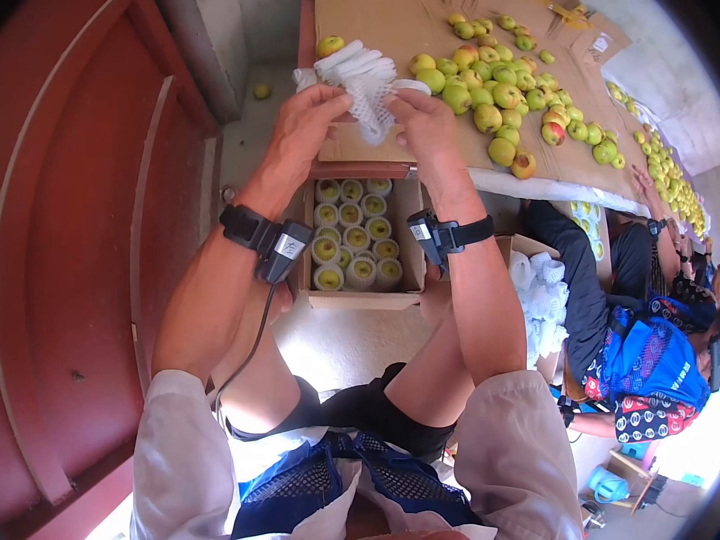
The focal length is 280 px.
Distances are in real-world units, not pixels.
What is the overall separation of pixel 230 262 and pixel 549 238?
2.756 ft

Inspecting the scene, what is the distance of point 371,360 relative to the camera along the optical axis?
814mm

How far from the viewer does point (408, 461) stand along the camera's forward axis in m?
0.300

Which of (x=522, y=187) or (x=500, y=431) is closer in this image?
(x=500, y=431)

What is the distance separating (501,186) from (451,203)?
0.978ft

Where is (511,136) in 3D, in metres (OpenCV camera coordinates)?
(0.326, -0.281, 0.471)

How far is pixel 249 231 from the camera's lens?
250mm

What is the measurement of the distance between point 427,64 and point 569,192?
1.476 feet

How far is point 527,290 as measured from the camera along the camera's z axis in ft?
2.206

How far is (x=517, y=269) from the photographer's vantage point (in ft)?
2.113

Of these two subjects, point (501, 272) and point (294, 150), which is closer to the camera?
point (294, 150)

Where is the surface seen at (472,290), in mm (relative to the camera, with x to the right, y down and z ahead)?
(128, 22, 295)

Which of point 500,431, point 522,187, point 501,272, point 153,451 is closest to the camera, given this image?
point 153,451

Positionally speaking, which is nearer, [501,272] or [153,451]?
[153,451]

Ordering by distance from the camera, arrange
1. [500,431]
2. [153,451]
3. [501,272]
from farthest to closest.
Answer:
1. [501,272]
2. [500,431]
3. [153,451]

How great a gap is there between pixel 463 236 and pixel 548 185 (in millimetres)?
431

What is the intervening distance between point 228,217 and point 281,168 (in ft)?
0.234

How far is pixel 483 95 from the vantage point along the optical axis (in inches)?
18.50

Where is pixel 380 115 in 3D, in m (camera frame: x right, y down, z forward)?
(0.029, -0.201, 0.319)

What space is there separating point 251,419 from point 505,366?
363 mm

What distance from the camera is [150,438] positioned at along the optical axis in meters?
0.160

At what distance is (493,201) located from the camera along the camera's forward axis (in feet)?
3.075

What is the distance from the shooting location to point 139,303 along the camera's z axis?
1.233 ft
